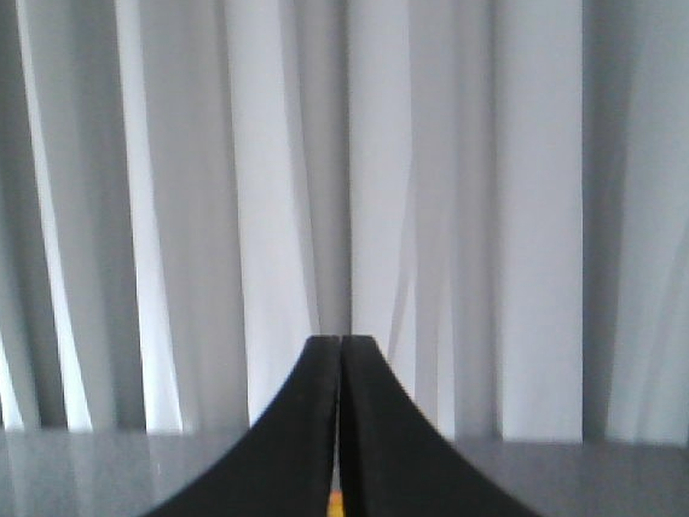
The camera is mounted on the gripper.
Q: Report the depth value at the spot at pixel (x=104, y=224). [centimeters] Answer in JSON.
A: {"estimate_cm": 73.3}
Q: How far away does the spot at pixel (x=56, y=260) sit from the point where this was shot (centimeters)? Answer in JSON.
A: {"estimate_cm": 72.6}
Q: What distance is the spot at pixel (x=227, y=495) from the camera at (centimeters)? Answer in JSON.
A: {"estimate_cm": 6.4}
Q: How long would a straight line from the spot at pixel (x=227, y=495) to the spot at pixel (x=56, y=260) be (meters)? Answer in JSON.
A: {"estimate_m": 0.744}
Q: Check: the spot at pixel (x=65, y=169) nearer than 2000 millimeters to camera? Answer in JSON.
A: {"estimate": true}
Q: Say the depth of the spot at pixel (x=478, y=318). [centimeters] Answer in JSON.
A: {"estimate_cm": 74.3}
